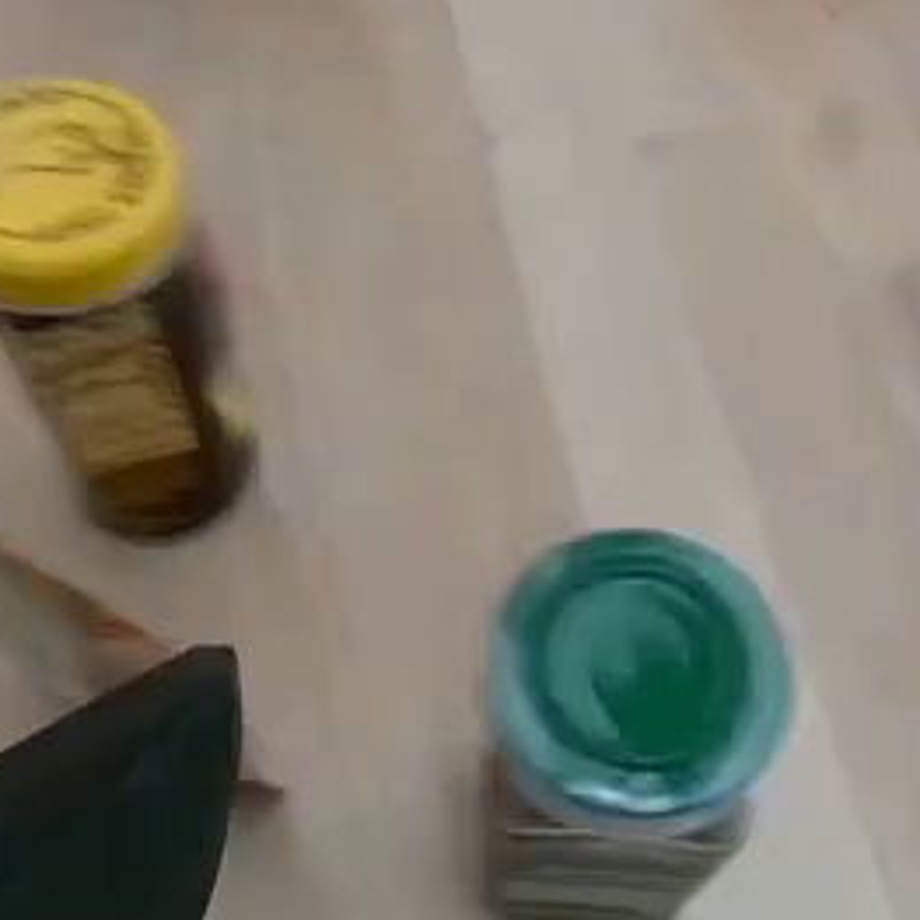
Check which of the green lid and the yellow-lidded jar is farther from the camera. yellow-lidded jar
Quick check: the green lid wider than 0.7 inches? Reply YES or NO. YES
Could you work out the distance between the yellow-lidded jar seen at 64,236 and the green lid seen at 638,641, in inches? Digits only. 4.9
